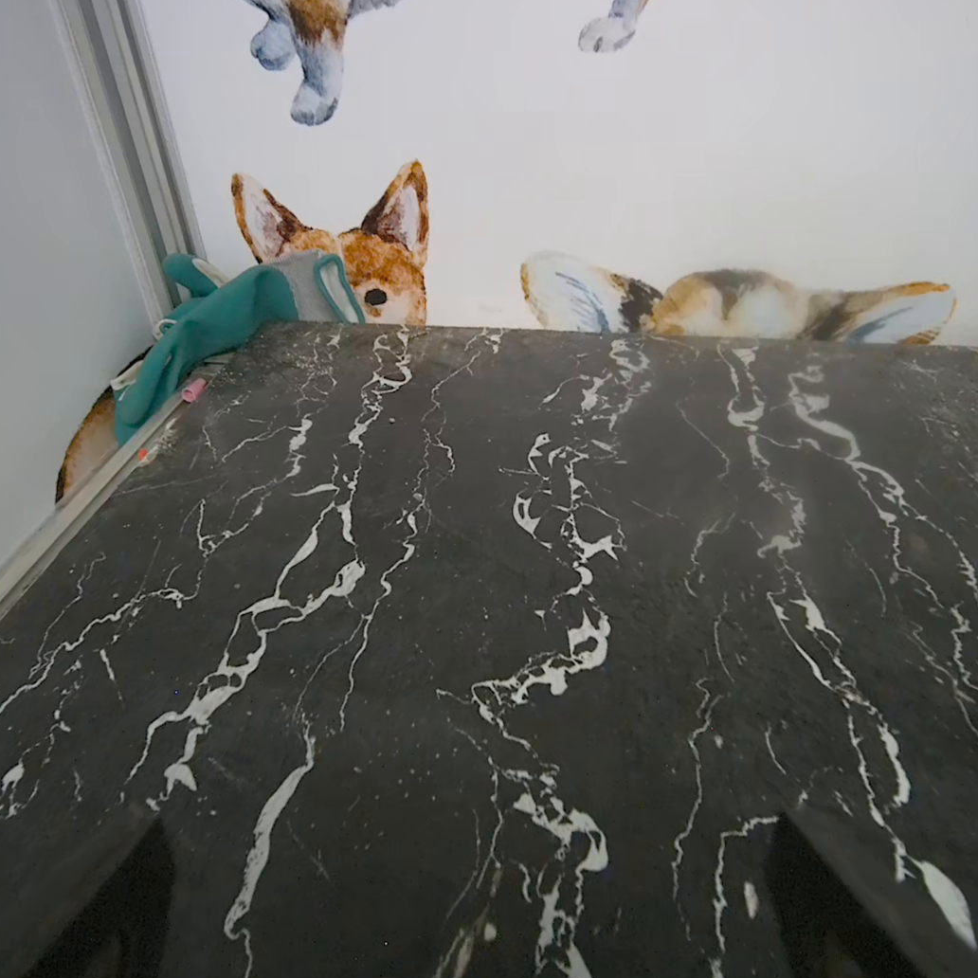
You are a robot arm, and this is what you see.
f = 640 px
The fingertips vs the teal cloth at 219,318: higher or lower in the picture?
lower
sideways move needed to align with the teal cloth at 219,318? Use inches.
6.8 in to the left
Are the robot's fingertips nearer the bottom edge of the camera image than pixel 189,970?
no
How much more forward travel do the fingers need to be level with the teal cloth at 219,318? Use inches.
14.7 in
